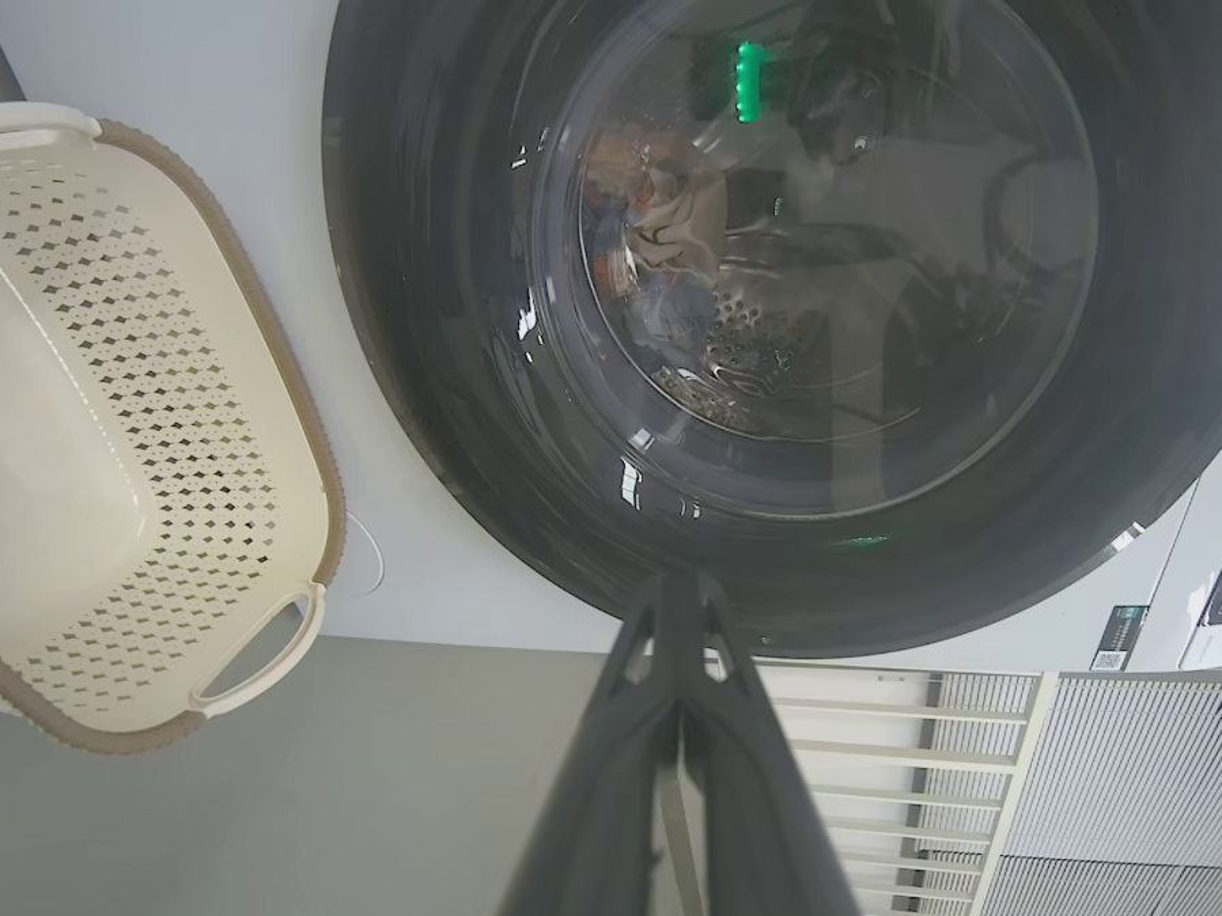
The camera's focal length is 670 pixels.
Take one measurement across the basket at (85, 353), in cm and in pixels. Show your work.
Physical size ≈ 29.9 cm
Opposite edges: (85, 117), (85, 748)
Size in pixels = 748 - 117 = 631 px
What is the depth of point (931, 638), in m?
0.405
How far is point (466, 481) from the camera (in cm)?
38.8
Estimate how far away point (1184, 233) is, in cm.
27.9
